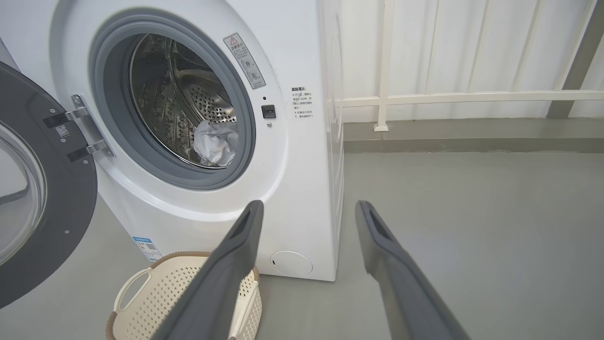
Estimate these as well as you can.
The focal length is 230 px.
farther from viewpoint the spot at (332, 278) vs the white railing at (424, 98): The white railing at (424, 98)
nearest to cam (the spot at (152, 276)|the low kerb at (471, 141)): The spot at (152, 276)
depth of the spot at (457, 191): 31.8 inches
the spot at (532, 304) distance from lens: 18.0 inches
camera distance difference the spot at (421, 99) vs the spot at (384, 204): 9.2 inches
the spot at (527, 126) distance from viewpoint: 39.6 inches
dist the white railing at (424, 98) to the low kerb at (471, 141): 10.8 inches
